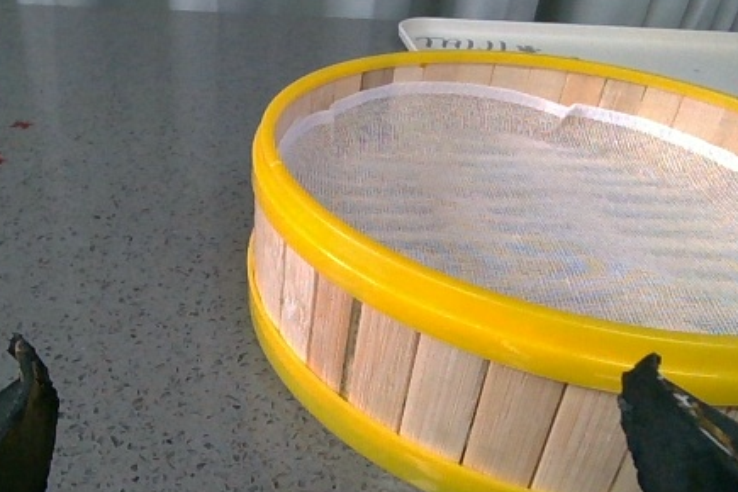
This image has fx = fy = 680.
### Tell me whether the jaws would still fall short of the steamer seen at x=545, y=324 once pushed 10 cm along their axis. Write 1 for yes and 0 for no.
0

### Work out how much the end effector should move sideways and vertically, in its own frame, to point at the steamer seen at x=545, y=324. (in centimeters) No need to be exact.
right: 5, then down: 2

